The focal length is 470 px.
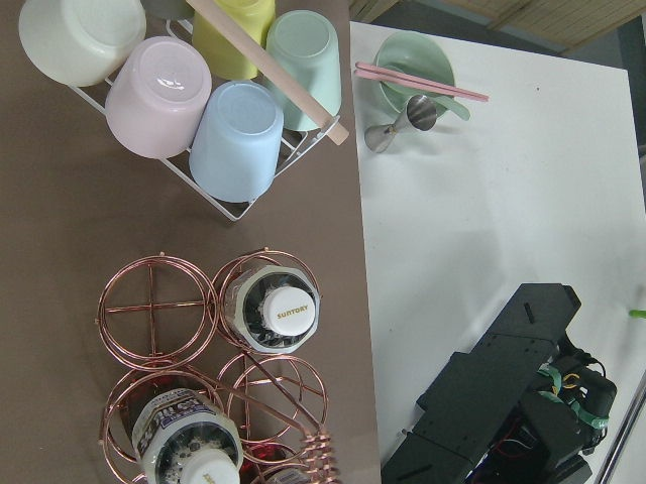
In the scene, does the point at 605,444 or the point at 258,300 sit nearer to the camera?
the point at 258,300

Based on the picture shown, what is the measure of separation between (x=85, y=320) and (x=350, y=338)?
275mm

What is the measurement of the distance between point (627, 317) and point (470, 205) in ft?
1.33

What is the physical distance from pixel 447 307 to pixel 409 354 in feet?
0.32

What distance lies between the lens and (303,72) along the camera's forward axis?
0.38 m

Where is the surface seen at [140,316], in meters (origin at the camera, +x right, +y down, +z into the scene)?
(-0.177, 0.069, 0.455)

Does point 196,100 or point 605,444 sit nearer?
point 196,100

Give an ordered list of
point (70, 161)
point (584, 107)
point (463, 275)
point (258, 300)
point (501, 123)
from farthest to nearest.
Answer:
1. point (584, 107)
2. point (501, 123)
3. point (463, 275)
4. point (70, 161)
5. point (258, 300)

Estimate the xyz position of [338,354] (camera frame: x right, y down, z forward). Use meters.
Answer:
(0.017, 0.124, 0.531)

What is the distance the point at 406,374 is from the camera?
2.214 ft

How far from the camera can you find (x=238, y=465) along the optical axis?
301 millimetres

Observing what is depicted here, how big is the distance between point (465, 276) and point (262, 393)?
1.279 ft

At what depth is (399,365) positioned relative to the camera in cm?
67.2

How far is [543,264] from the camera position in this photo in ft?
2.63

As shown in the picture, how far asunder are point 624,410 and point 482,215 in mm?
459

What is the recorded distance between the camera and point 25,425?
1.343 ft

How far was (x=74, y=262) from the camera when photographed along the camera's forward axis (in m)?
0.44

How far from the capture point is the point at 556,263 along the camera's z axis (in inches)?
32.13

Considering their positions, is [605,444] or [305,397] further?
[605,444]

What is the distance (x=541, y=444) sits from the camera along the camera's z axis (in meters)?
0.53

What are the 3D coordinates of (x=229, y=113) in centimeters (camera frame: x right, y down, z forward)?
(-6.8, -9.6, 34.1)

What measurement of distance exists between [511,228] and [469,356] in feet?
0.78

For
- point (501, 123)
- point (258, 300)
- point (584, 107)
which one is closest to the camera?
point (258, 300)
